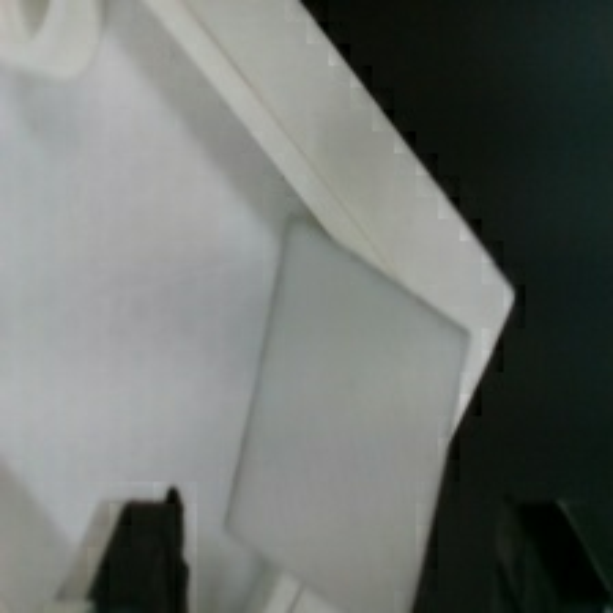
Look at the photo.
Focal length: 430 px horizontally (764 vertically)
What's the distance from my viewpoint to pixel (365, 58) in centimetres? No need to be exact. Digits only.
Answer:
16
Work out how much farther pixel (250, 581) lies from the camera than pixel (45, 25) does. Give it in centimetres. No need to be exact. Digits only.
Answer:
3
Pixel (597, 414) is how far from the camera in centimetres? No need to be exact. Digits only.
Answer:
17
What distance separates pixel (138, 452) from the camera in centimetres? No need to be exact. Digits only.
Answer:
17
